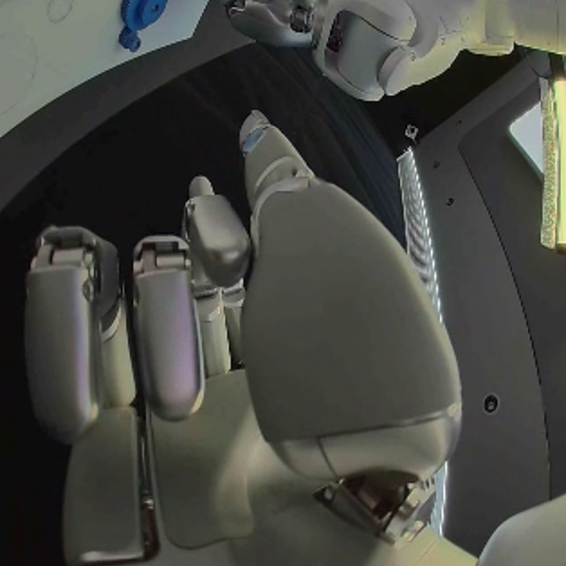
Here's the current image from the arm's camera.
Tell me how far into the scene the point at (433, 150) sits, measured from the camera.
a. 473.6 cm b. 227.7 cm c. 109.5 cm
b.
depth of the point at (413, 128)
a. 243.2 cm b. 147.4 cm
a.
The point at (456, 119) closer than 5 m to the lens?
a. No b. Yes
b.
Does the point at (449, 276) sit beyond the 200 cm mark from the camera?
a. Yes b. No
b.
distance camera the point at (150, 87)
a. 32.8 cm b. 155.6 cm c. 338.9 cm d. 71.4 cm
a.
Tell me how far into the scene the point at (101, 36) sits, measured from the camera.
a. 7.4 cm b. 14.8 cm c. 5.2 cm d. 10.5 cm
b.
